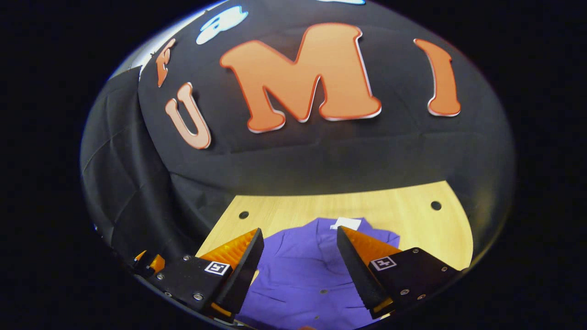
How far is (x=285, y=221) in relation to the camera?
1.844 ft

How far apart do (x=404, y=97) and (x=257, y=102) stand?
14.85 inches

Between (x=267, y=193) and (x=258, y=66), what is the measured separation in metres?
0.594

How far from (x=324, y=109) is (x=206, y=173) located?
24.38 inches

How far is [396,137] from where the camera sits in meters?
0.341

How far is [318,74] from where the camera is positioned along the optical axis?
0.256 m

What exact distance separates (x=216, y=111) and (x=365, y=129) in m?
0.437

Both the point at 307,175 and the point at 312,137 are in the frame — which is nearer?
the point at 312,137

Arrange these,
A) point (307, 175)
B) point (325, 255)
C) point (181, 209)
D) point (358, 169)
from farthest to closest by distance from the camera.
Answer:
point (181, 209), point (307, 175), point (358, 169), point (325, 255)

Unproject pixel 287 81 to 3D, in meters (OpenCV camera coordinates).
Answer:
(-0.016, -0.227, 0.281)

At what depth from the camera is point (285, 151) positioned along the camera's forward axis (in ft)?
1.509

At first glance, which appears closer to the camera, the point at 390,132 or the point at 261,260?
the point at 390,132

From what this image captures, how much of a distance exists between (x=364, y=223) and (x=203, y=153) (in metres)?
0.694

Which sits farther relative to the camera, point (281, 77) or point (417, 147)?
point (417, 147)

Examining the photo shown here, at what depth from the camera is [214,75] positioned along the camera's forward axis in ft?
0.925

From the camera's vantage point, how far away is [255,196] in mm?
747

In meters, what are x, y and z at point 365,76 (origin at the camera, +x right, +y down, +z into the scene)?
(0.157, -0.232, 0.234)

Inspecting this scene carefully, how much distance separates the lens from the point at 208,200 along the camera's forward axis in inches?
29.67

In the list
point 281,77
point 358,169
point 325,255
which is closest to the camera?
point 281,77

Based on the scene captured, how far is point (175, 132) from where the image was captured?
0.476m

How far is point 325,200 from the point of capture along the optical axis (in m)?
0.624

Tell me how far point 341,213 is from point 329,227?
0.092 metres

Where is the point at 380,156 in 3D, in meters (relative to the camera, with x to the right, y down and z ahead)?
(0.274, -0.045, 0.410)
